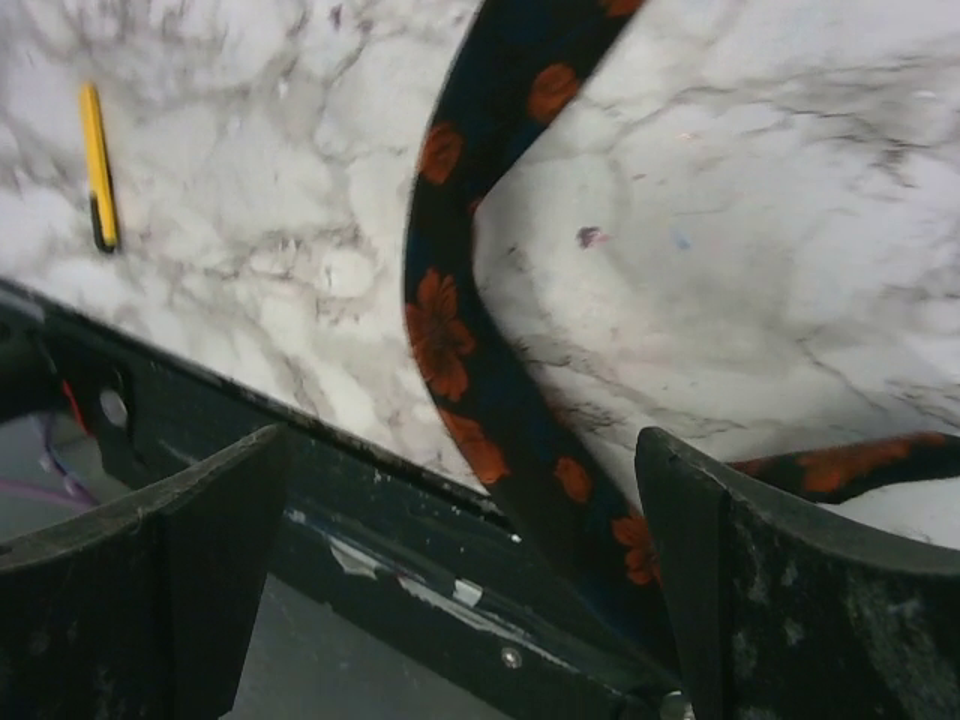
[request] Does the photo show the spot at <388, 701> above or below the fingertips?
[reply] below
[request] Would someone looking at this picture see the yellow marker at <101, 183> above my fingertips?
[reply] yes
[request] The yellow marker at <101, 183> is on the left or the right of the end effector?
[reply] left
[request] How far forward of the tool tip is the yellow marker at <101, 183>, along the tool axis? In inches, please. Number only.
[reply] 9.6
